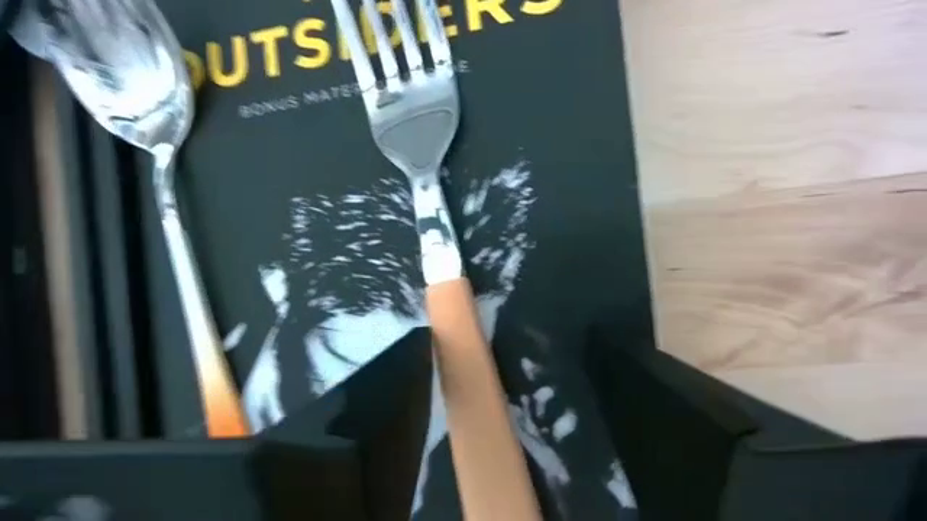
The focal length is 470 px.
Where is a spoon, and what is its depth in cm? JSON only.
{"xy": [113, 48], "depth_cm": 11.6}
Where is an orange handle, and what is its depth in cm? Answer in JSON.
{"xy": [490, 468], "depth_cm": 10.0}
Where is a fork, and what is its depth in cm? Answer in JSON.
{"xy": [410, 102], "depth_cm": 10.8}
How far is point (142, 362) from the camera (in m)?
0.128
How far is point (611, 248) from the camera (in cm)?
10.0
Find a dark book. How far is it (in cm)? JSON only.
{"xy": [294, 193], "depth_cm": 11.5}
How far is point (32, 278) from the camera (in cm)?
13.5
